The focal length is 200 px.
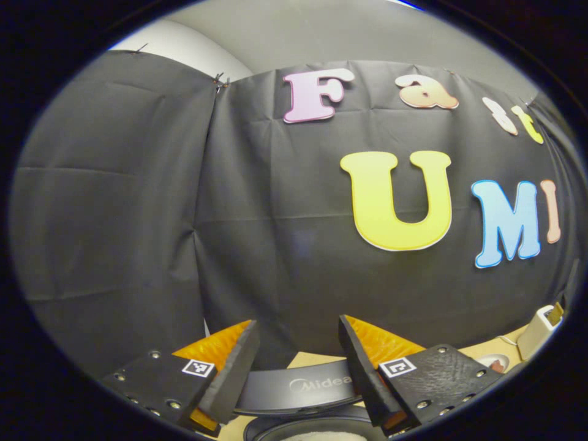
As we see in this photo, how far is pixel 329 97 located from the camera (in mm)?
628

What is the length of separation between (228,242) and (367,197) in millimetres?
472

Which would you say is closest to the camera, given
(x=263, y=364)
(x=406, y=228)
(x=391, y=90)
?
(x=406, y=228)

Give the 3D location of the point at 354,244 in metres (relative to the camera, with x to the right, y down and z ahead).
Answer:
(0.171, 0.075, 0.527)

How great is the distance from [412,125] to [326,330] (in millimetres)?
833

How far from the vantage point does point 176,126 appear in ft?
2.046

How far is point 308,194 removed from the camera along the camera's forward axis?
1.947ft

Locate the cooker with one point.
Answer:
(299, 388)

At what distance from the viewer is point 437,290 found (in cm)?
43.8

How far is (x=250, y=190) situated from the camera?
0.659 meters

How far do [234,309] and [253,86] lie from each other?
3.842 feet

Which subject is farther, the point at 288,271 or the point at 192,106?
the point at 192,106

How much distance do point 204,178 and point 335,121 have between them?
1.840 feet

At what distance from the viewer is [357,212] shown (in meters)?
0.532

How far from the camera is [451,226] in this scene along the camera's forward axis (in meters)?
0.437

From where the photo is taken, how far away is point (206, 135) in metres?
0.762

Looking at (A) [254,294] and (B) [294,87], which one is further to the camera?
(B) [294,87]

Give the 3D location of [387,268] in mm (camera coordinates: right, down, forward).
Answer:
(264, 154, 493)
